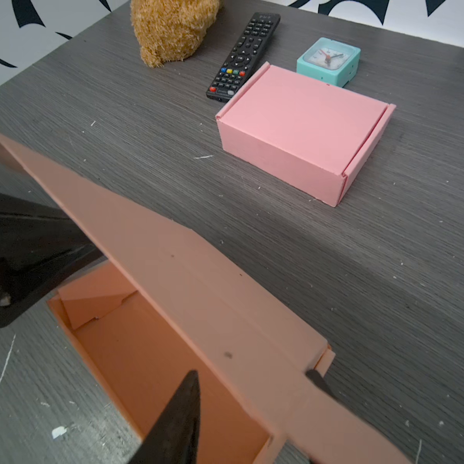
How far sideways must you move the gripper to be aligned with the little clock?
right 0.101 m

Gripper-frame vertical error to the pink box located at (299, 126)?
up 0.061 m

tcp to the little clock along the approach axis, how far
0.318 m

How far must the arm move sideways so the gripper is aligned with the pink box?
right 0.049 m

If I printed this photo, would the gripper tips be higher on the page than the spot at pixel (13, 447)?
yes

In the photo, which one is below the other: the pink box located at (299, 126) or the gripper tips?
the gripper tips

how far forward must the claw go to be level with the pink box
0.215 m

